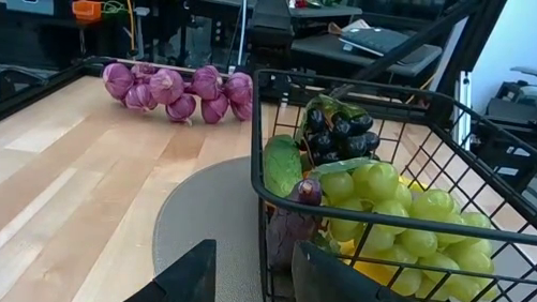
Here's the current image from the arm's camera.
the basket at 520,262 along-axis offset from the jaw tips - 21 centimetres
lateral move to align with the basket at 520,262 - 29 centimetres to the right
